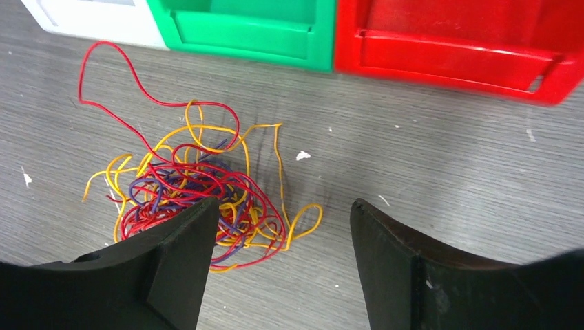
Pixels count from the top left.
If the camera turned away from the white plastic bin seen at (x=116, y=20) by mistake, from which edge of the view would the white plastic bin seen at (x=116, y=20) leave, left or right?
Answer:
left
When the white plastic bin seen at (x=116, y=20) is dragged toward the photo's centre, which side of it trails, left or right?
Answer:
left
